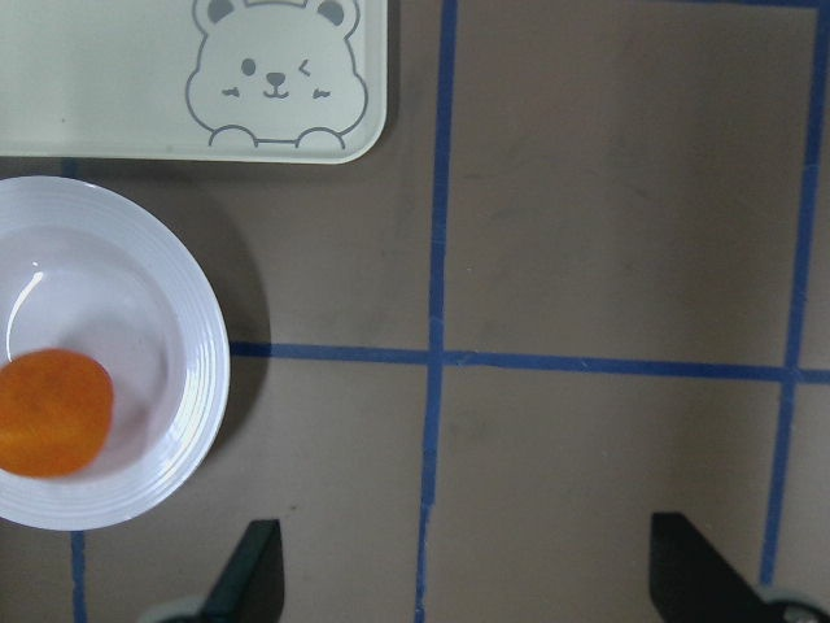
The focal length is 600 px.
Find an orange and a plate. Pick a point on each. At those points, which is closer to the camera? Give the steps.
Orange: pixel (56, 392), depth ≈ 35.8 cm
Plate: pixel (99, 282), depth ≈ 39.4 cm
Depths: 35.8 < 39.4
Closer to the camera: orange
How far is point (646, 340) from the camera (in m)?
0.402
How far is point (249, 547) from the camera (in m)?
0.129
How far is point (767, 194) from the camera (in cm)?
38.9
